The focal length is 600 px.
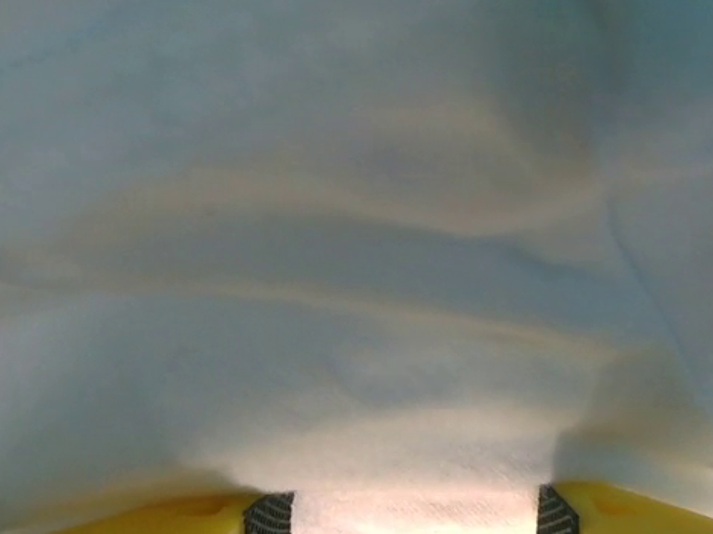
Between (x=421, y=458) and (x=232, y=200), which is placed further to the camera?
(x=421, y=458)

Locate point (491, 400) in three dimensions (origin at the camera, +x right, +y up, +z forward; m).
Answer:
(0.019, -0.019, 0.081)

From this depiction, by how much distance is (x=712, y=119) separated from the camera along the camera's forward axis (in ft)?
0.192

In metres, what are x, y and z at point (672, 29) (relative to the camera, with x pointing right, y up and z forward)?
(0.030, 0.022, 0.054)

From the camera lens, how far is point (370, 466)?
88 mm

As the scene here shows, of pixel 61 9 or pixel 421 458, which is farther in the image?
pixel 421 458

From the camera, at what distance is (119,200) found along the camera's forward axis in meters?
0.066

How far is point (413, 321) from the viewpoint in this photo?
0.074 metres

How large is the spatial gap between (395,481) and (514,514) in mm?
22

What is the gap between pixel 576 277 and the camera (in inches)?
2.74

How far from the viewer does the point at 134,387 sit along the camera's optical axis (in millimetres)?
81

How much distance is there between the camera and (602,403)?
81 mm

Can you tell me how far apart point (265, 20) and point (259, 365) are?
4.3 centimetres

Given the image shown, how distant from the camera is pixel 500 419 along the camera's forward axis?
0.083 metres

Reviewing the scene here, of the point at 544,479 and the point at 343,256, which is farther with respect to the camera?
the point at 544,479

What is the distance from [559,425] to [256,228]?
0.052m

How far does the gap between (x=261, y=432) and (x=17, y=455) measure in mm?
36

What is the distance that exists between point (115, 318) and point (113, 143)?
2.3 cm

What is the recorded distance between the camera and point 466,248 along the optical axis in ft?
0.223

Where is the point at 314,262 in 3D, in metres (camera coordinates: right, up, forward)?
(-0.005, 0.000, 0.069)

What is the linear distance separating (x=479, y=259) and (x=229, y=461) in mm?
49
